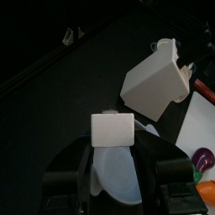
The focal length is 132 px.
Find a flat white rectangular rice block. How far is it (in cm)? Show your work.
Position in the image: (112, 131)
Edge pixels: (91, 130), (134, 130)
Apparent size = 134 − 91 = 43 px
Real size ≈ 3.4 cm
Depth = focal length × real size ÷ apparent size = 132 × 3.4 ÷ 43 = 10.4 cm
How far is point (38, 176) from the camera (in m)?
0.264
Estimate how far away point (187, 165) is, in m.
0.072
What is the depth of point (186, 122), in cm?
39.1
